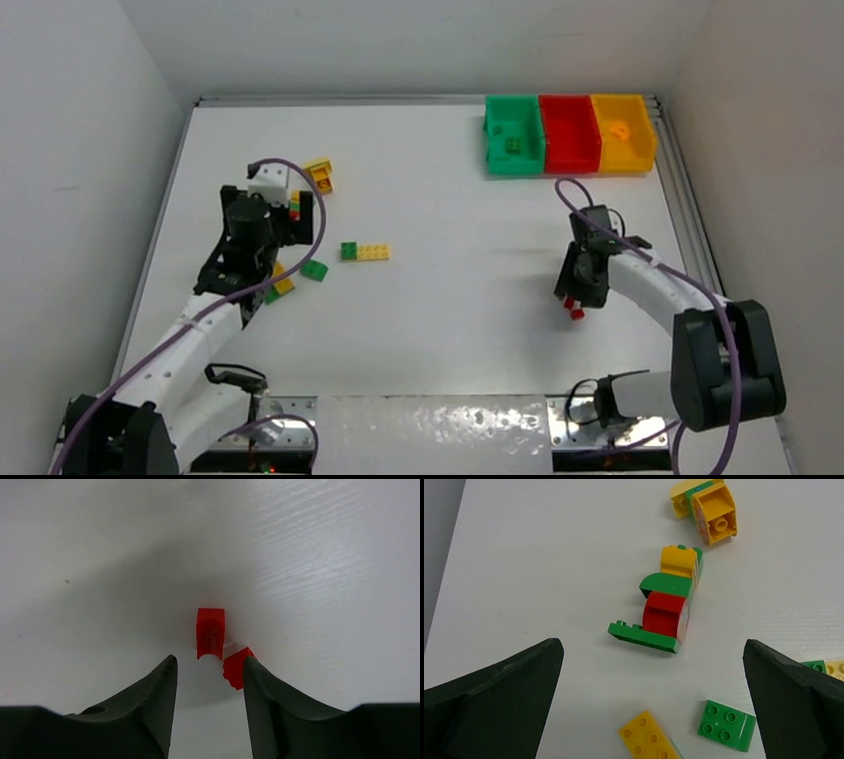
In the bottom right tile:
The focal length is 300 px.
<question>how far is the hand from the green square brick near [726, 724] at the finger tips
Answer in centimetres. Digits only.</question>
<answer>15.2</answer>
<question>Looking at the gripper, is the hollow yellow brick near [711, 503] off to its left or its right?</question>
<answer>right</answer>
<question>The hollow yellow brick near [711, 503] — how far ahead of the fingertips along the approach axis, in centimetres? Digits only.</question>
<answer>19.2</answer>
